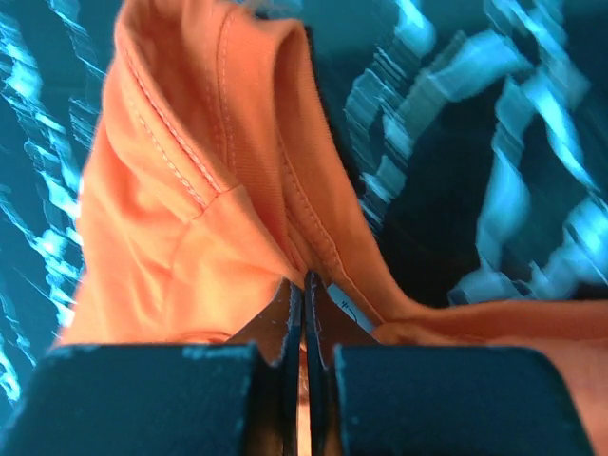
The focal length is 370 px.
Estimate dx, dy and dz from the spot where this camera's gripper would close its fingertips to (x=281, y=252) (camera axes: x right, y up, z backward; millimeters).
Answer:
(-7, 12, 19)

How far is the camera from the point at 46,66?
0.550 ft

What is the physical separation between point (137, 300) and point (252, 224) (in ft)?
0.246

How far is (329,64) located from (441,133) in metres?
0.043

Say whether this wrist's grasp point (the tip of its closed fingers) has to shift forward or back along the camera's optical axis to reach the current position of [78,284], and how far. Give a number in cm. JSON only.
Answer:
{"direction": "forward", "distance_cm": 6.0}

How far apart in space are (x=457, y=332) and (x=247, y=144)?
0.325ft

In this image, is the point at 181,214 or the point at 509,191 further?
the point at 181,214

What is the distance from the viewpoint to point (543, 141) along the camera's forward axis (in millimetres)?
109

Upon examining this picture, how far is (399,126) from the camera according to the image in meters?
0.122

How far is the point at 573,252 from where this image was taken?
0.115 m

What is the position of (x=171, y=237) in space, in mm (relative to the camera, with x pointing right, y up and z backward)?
(-53, -2, -145)

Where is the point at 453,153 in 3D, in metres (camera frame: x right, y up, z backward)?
(0.047, 0.025, -0.118)

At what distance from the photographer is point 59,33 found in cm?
15.9

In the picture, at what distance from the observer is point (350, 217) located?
133 millimetres

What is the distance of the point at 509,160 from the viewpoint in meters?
0.113

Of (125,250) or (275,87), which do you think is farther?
(125,250)

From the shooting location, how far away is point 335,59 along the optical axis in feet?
0.401

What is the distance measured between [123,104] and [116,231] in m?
0.054

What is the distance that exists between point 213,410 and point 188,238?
11.5 cm

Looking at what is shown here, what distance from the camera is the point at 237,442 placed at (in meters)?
0.031

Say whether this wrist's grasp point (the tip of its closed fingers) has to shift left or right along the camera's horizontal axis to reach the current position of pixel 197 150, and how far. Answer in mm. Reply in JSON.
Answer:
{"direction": "left", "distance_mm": 36}

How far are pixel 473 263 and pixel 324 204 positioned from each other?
0.055 metres

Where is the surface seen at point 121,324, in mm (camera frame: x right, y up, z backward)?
(-86, -43, -170)

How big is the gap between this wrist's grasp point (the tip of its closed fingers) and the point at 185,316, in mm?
51
